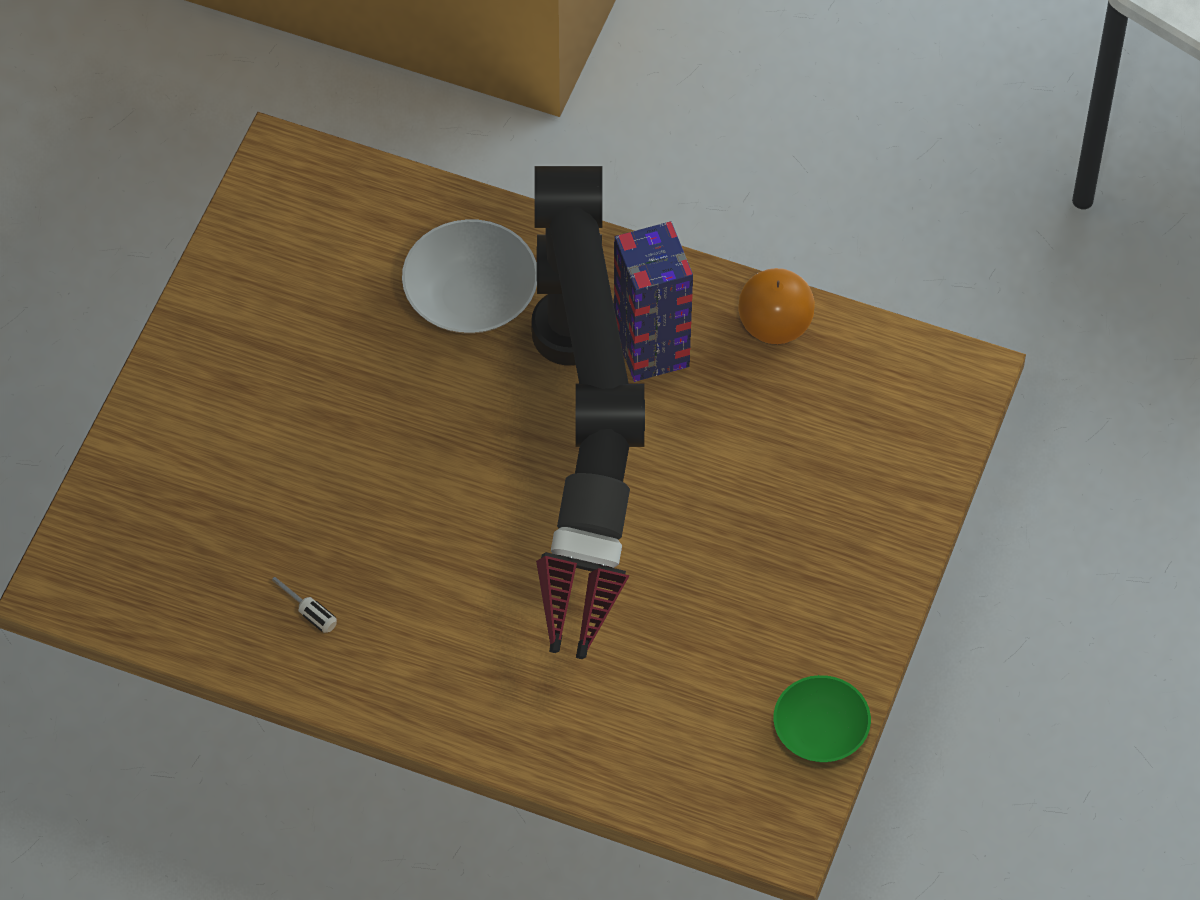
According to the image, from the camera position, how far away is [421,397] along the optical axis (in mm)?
4330

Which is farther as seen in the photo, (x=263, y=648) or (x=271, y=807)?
(x=271, y=807)

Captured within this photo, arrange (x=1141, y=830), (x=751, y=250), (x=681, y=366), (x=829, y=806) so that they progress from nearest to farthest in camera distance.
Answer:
(x=829, y=806), (x=681, y=366), (x=1141, y=830), (x=751, y=250)

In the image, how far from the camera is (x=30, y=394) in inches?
199.30

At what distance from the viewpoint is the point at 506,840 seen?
15.536 ft

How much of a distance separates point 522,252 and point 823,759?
2.300 ft

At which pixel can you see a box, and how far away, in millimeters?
[653, 300], 4212 millimeters

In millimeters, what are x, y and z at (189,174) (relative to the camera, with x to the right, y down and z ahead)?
(-545, -366, 5242)

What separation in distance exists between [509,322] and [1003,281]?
1.000m

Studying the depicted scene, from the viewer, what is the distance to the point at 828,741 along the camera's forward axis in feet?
13.472

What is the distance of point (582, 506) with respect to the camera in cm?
394.8

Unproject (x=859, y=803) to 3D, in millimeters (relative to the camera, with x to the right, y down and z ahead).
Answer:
(313, 427, 4762)

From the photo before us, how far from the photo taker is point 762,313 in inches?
169.68

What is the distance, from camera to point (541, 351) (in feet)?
14.265

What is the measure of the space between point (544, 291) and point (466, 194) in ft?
0.900

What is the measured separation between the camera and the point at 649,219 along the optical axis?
5.206 metres

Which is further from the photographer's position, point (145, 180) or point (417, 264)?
point (145, 180)

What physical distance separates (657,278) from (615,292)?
0.396ft
